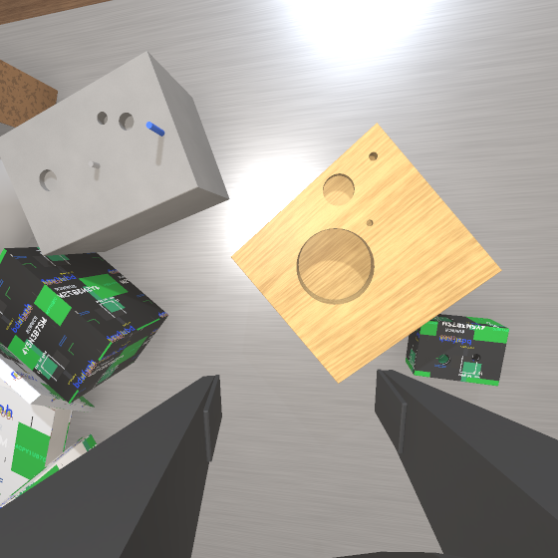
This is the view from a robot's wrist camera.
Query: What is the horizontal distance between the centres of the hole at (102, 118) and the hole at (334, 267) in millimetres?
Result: 213
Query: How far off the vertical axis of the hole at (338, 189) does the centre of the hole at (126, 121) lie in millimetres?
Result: 171
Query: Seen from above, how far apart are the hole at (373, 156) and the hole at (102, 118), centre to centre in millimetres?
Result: 207
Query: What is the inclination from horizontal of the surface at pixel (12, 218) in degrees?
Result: 76
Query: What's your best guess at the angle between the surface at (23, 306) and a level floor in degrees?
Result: 0
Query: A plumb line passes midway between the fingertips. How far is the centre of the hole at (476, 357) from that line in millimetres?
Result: 143
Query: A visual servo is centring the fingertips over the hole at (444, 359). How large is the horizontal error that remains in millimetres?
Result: 121
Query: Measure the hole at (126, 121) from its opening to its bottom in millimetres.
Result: 7
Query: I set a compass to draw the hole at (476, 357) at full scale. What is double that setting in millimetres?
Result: 7
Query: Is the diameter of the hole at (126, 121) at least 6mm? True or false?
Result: true
